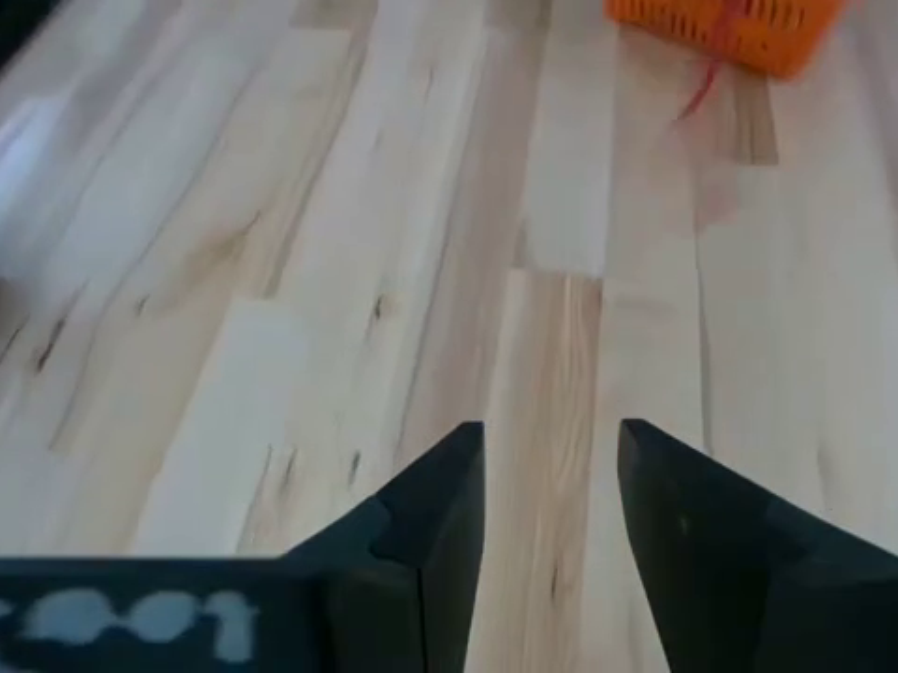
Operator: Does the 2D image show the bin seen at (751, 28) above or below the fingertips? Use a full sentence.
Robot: In the 2D image, the bin seen at (751, 28) is above the fingertips.
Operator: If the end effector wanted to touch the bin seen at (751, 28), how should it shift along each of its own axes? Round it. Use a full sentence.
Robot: The gripper should go 13 centimeters to the right, 11 centimeters up and 28 centimeters forward.
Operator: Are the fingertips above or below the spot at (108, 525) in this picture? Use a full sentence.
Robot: The fingertips appear above the spot at (108, 525) in the picture.
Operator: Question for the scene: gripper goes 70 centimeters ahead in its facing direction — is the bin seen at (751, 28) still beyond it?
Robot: No.
